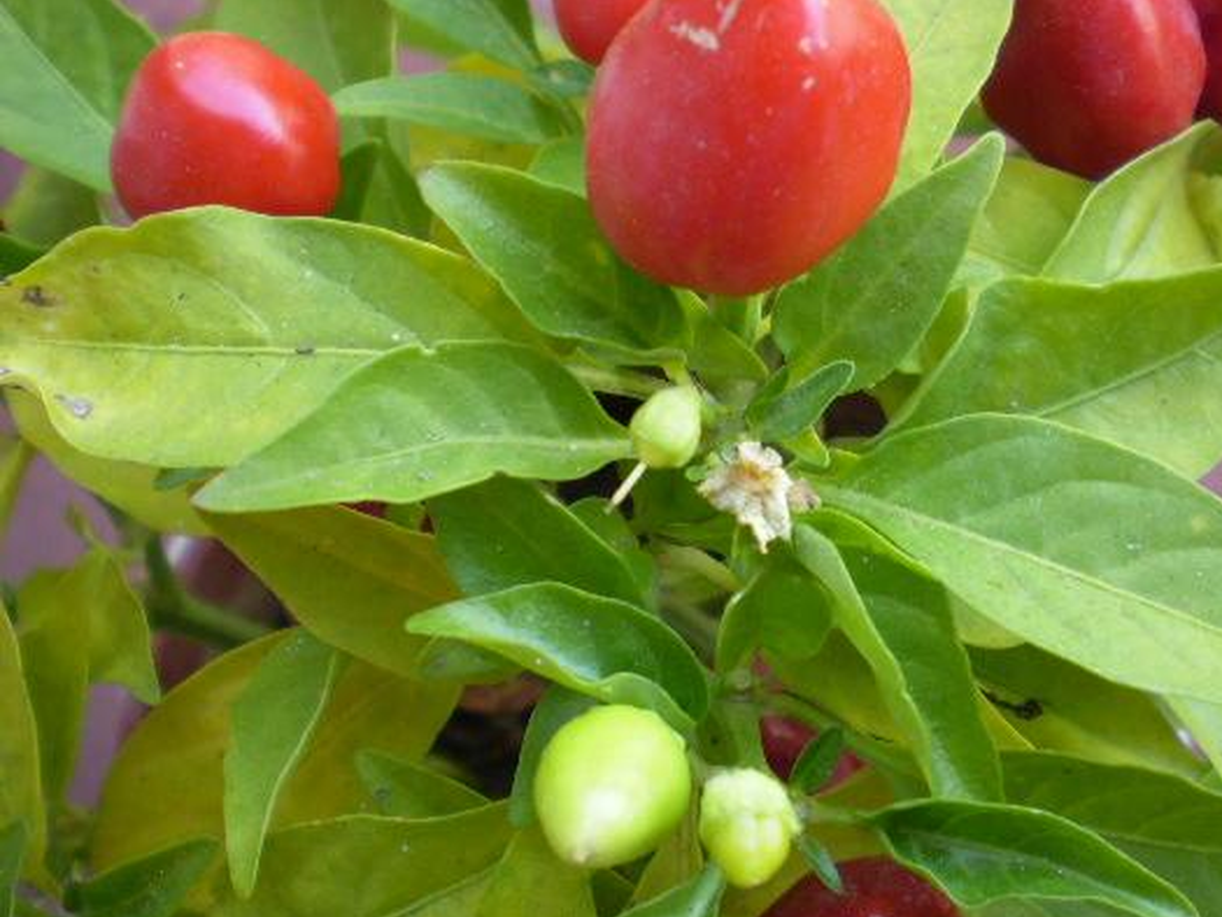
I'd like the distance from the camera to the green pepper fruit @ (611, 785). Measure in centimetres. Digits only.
20.7
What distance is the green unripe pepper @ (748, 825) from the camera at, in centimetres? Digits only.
22.4
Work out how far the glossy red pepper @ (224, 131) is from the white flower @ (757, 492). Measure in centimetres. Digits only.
6.7
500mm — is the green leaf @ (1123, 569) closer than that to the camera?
Yes
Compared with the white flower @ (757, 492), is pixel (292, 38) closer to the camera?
No
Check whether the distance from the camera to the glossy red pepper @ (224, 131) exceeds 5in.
Yes
